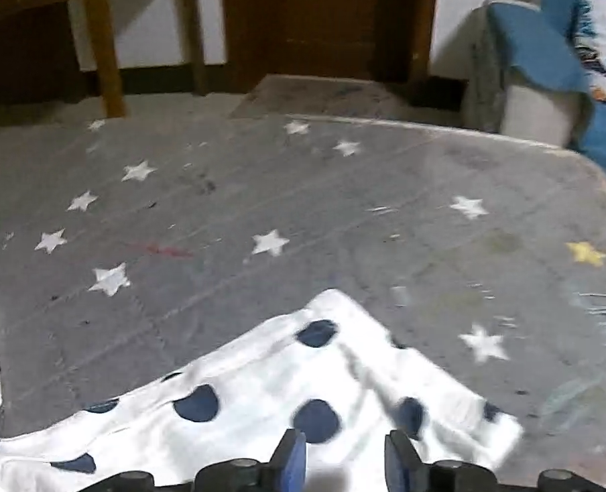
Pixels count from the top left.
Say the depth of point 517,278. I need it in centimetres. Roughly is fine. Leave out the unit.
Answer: 26
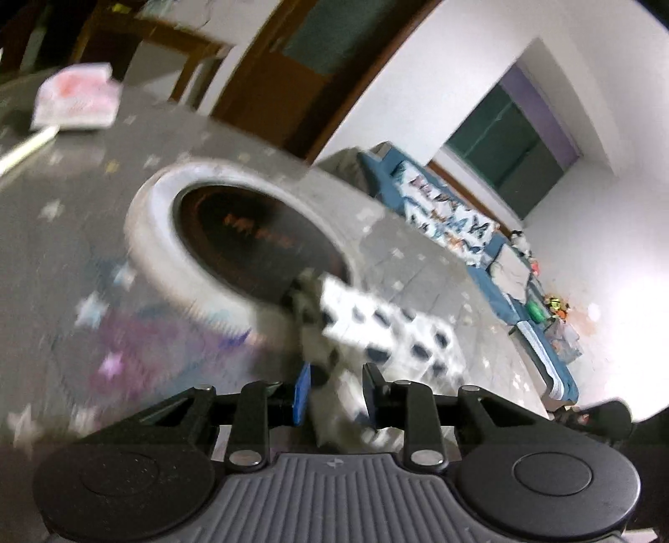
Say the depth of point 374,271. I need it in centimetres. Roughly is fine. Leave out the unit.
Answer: 47
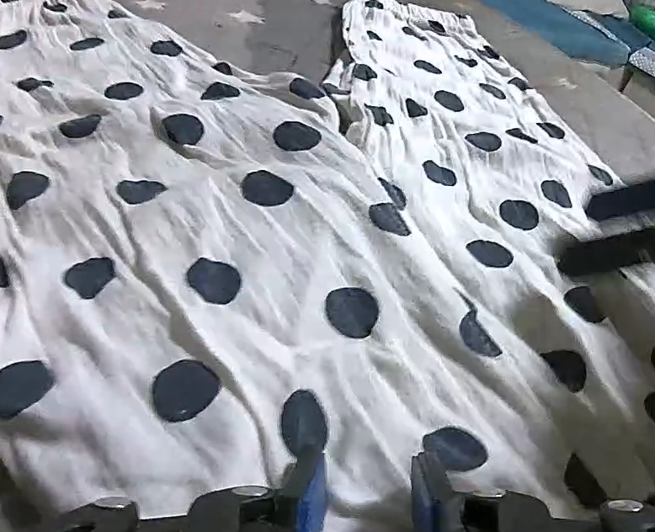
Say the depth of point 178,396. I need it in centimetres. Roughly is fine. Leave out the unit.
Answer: 16
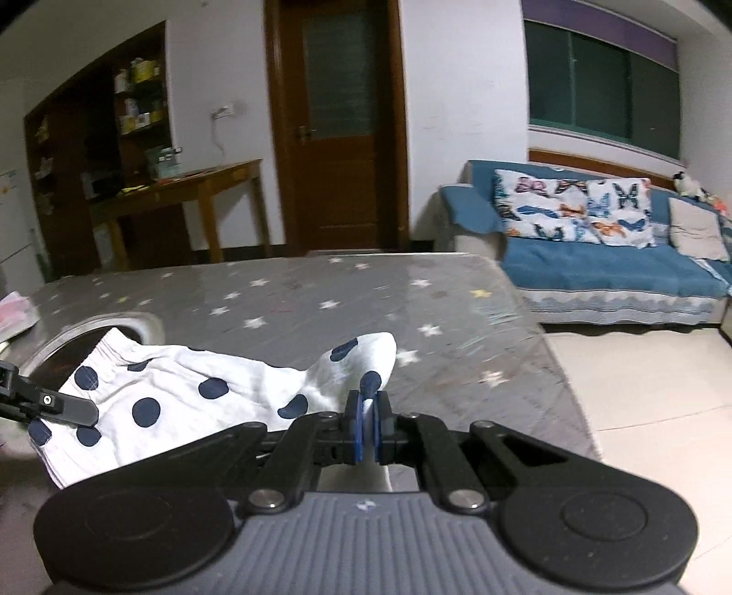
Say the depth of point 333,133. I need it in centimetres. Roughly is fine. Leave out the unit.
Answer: 213
